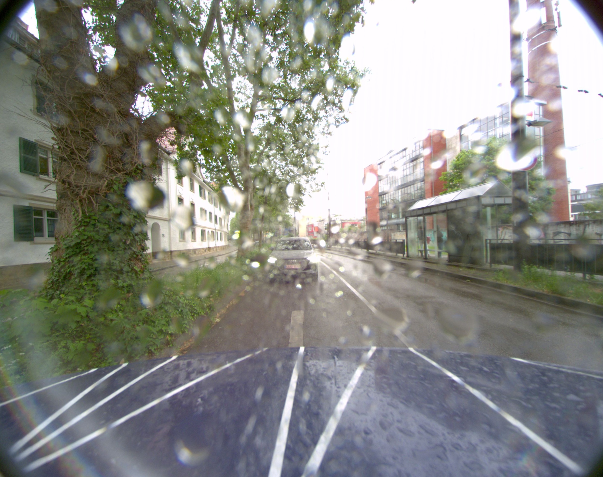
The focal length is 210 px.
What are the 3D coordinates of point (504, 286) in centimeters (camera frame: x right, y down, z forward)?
(559, 127, 588)

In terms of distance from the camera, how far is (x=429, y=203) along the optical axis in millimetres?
10937

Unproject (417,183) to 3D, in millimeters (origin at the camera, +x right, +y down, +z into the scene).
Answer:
(19345, -9577, 35529)

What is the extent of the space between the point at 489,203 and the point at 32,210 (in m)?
18.8

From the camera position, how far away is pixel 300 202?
19128 mm

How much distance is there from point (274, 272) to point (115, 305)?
14.8 ft

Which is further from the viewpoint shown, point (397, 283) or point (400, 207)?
point (400, 207)

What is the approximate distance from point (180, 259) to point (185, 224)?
4046 millimetres

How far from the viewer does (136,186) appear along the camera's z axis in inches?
135

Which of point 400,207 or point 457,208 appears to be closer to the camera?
point 457,208

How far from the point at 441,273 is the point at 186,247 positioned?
77.1 feet

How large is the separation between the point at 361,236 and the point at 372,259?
2640cm

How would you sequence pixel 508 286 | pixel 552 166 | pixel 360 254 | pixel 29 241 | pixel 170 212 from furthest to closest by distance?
1. pixel 552 166
2. pixel 170 212
3. pixel 360 254
4. pixel 29 241
5. pixel 508 286

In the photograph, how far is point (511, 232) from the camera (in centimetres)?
1482

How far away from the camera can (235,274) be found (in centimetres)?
770

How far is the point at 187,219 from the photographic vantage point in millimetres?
23682

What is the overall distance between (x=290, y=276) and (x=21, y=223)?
1179cm

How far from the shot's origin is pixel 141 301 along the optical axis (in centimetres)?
323

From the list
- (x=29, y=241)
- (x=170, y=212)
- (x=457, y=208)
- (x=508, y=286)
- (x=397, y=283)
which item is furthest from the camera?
(x=170, y=212)

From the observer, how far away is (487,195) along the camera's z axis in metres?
7.62

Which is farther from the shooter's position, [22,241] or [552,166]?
[552,166]

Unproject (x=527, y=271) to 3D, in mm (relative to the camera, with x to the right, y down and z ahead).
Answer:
(6015, 818, 5667)

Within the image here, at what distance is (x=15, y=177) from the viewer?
891cm
